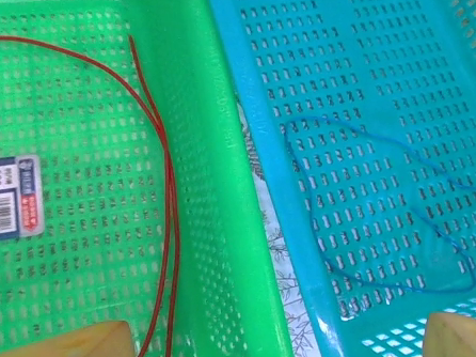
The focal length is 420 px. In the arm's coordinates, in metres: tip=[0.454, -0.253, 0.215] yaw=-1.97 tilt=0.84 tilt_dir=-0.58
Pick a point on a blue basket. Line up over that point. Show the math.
Blue basket: at (276, 142)
Where the gripper would land: (230, 343)
Error right in the picture ≈ 0.017 m
Error up in the picture ≈ 0.089 m
Picture right, in the arm's axes = (cos(yaw), sin(yaw)) = (cos(-1.97), sin(-1.97)) = (-0.389, -0.921)
Picture up, in the arm's axes = (-sin(yaw), cos(yaw)) = (0.921, -0.389)
Move = error right × picture right + error up × picture up = 0.017 × (-0.389, -0.921) + 0.089 × (0.921, -0.389) = (0.075, -0.050) m
Goal = tip + move = (0.454, -0.253) + (0.075, -0.050) = (0.529, -0.303) m
Length of the move = √(0.075² + (-0.050)²) = 0.090 m
Lined up before moving (within 0.02 m)? 0.090 ≥ 0.02, so no
